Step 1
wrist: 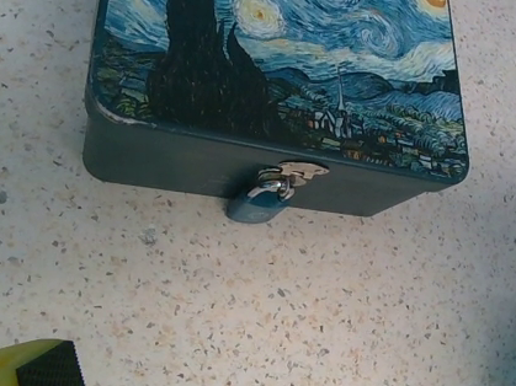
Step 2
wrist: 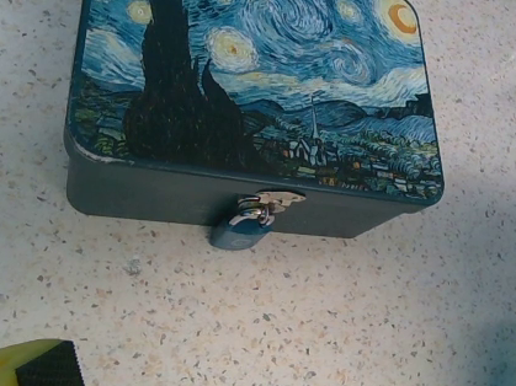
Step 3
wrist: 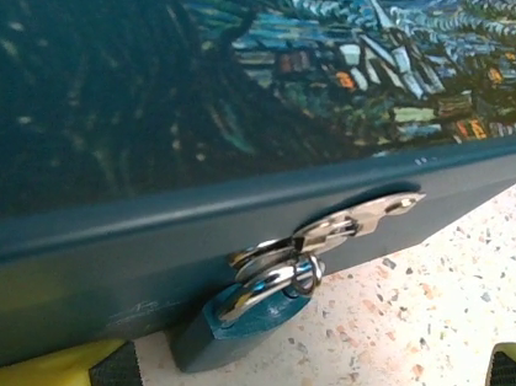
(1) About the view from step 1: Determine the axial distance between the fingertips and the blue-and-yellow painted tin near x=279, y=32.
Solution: For the fingertips to be even with the blue-and-yellow painted tin near x=279, y=32, the arm must advance 5.7 inches.
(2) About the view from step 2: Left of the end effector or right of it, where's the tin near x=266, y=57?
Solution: With the gripper as reference, the tin near x=266, y=57 sits to the left.
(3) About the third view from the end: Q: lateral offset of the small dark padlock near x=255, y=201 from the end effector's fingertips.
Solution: The sideways correction needed to align the end effector with the small dark padlock near x=255, y=201 is 1.0 inches to the left.
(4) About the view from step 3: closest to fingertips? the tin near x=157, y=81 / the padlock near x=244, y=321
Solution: From the fingertips, the nearer of the tin near x=157, y=81 and the padlock near x=244, y=321 is the padlock.
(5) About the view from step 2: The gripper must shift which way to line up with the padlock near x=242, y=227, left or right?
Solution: To reach the padlock near x=242, y=227, the hand has to go left.
